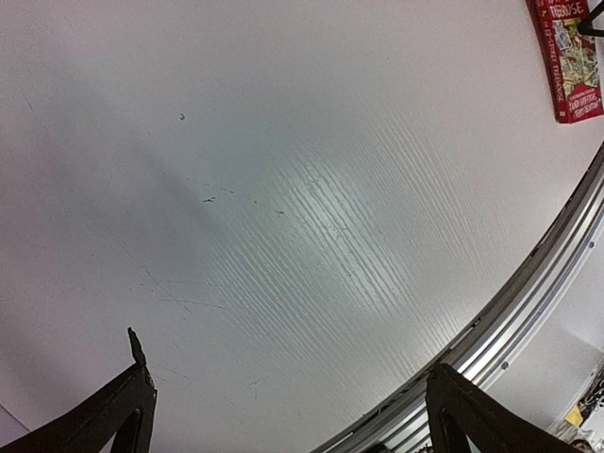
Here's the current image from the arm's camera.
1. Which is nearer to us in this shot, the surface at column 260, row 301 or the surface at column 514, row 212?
surface at column 260, row 301
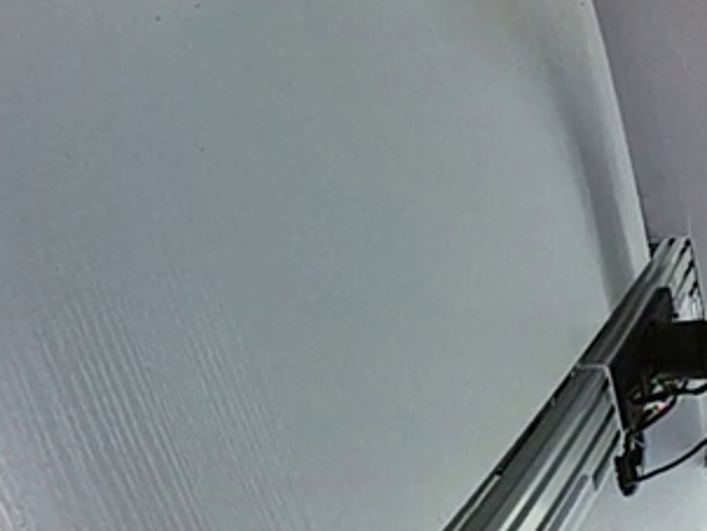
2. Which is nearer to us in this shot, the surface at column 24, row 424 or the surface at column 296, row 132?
surface at column 24, row 424
